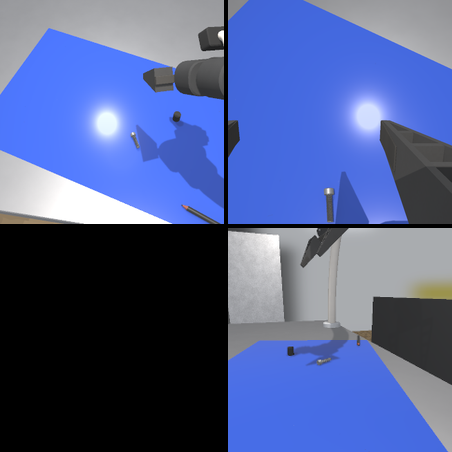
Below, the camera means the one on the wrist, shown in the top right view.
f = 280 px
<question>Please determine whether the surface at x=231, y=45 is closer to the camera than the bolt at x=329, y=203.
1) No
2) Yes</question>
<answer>1)</answer>
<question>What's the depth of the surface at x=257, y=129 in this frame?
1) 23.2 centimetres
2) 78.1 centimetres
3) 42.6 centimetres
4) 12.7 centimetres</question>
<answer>3)</answer>
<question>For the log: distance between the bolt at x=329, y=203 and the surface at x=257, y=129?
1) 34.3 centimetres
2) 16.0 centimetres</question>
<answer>2)</answer>
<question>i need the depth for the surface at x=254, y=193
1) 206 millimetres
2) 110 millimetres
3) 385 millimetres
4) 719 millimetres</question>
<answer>3)</answer>
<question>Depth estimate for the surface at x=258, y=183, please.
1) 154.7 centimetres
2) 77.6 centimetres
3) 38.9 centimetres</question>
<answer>3)</answer>
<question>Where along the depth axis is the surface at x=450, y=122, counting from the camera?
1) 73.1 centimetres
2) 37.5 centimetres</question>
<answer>2)</answer>
